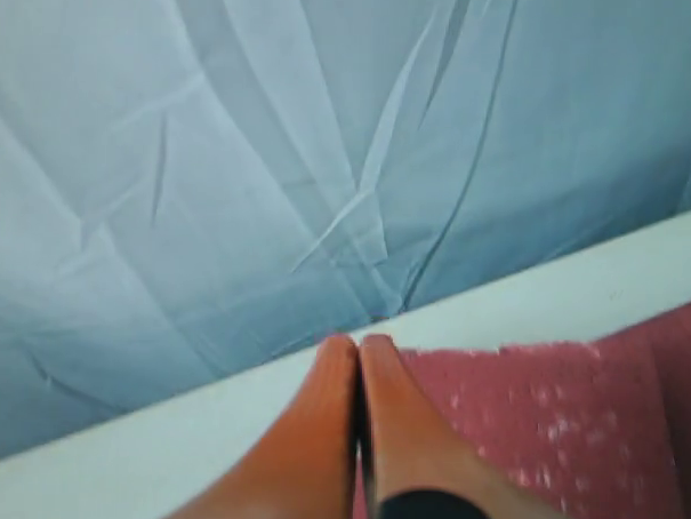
### How much distance separates the camera from the bluish curtain seen at (x=274, y=152)?
[1] 98.9 centimeters
[2] 29.6 centimeters
[3] 54.1 centimeters
[4] 16.2 centimeters
[2]

### Find the depth of pixel (x=104, y=308).
[1] 34.1 centimeters
[2] 50.7 centimeters
[1]

### what depth is pixel (x=316, y=346) at
[1] 53.0 centimeters
[2] 37.1 centimeters
[2]

### Between pixel (x=320, y=399) and pixel (x=577, y=1), which is further from where the shot was taken?
[1] pixel (x=320, y=399)
[2] pixel (x=577, y=1)
[2]

### Estimate how far from the lens pixel (x=551, y=22) is.
[1] 55.5 centimeters
[2] 28.4 centimeters
[2]

### I'd like to know the distance between the bluish curtain seen at (x=274, y=152) and pixel (x=551, y=22).
[1] 10.7 centimeters
[2] 15.8 centimeters
[3] 23.3 centimeters
[2]

